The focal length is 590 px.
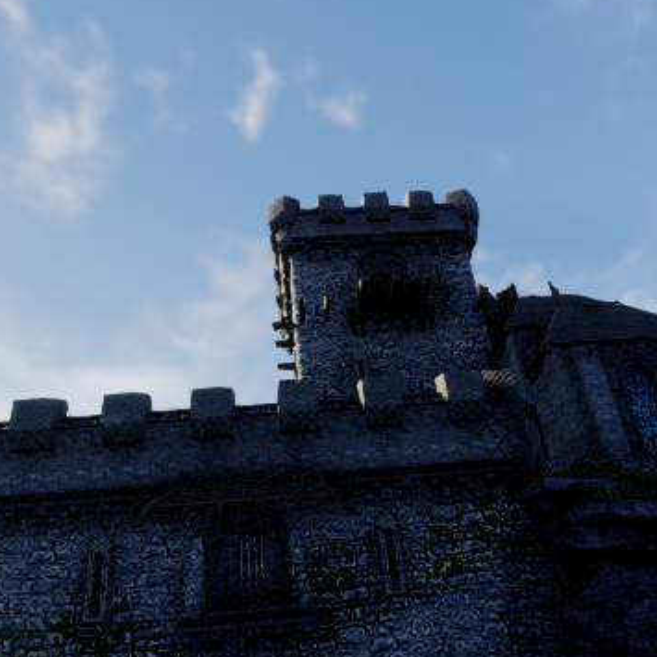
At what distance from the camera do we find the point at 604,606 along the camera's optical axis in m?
16.7

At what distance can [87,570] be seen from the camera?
17.8 metres

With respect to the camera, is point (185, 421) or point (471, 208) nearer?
point (185, 421)

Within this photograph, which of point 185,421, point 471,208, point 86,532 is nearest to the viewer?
point 86,532

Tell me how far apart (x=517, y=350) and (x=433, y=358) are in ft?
14.5

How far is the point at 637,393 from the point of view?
73.4 feet

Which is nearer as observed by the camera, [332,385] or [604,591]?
[604,591]

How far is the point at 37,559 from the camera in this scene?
712 inches

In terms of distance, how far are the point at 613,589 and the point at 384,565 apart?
7073mm

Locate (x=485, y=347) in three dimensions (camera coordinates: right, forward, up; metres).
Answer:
(7.97, 30.03, -1.06)

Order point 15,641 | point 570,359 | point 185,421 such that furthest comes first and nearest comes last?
point 570,359 > point 185,421 > point 15,641

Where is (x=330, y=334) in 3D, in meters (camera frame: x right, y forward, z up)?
(0.11, 30.33, -0.44)

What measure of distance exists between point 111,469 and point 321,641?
8.93m

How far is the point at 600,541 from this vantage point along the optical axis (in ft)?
56.8

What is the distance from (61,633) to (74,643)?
0.51m

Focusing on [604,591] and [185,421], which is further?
[185,421]

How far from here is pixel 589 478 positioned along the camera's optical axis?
1853cm

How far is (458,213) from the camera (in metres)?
34.6

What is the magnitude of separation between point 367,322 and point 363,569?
1500 cm

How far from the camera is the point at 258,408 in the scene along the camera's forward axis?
21071mm

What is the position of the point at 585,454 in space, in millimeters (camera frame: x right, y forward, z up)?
(9225, 20507, -4535)

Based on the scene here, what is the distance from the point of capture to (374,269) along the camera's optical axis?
3311 cm

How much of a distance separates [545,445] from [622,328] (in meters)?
5.56
